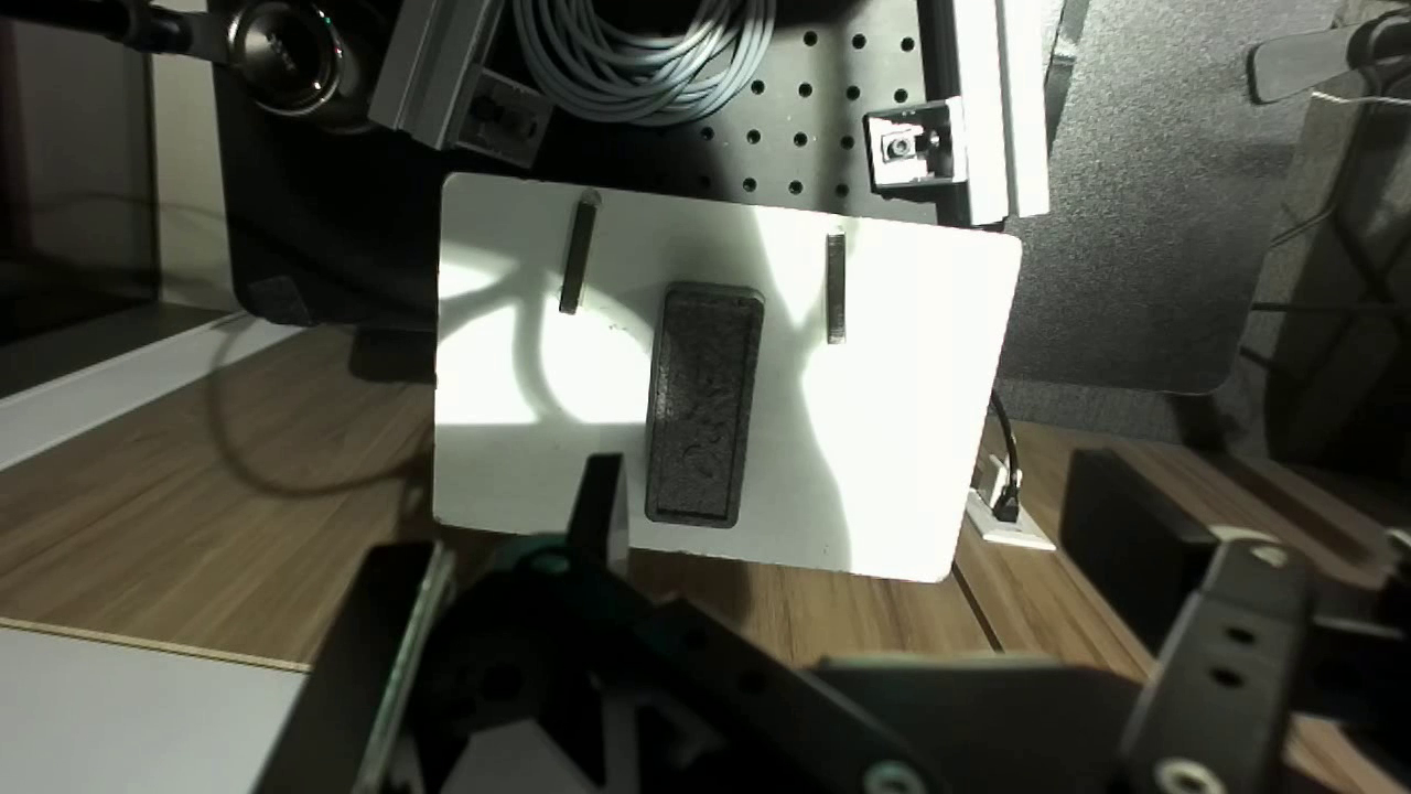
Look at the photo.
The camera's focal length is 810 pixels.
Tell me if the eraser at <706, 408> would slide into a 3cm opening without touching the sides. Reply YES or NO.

NO

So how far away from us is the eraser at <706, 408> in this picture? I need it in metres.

0.431

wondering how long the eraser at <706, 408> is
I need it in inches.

5.2

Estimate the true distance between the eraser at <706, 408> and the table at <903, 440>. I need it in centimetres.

11.0

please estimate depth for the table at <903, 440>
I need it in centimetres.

44.2

